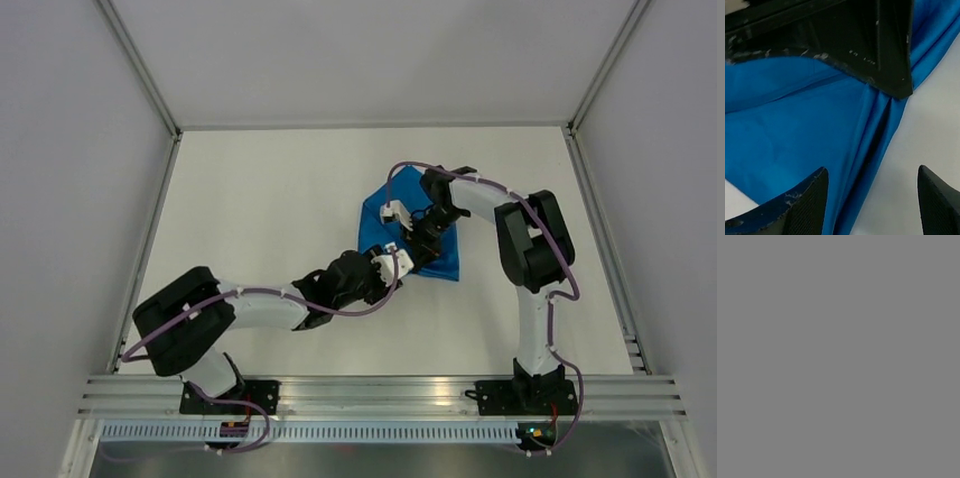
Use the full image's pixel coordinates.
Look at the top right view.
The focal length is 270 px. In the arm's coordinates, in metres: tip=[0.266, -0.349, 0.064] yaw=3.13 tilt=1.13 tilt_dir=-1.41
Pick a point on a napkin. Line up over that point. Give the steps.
Napkin: at (772, 110)
Spot straight below the gripper: (896, 179)
Gap right in the picture ≈ -0.109 m
Gap up in the picture ≈ 0.063 m
Picture right, in the arm's axes = (cos(yaw), sin(yaw)) = (cos(3.13), sin(3.13)) = (-1.000, 0.012)
Picture up, in the arm's axes = (-sin(yaw), cos(yaw)) = (-0.012, -1.000)
Move = gap right × picture right + gap up × picture up = -0.109 × (-1.000, 0.012) + 0.063 × (-0.012, -1.000) = (0.108, -0.064) m
Goal = tip + move = (0.266, -0.349) + (0.108, -0.064) = (0.374, -0.413) m
Distance to move = √(0.108² + (-0.064)²) = 0.126 m
Already lined up (within 0.02 m)? 0.126 ≥ 0.02, so no
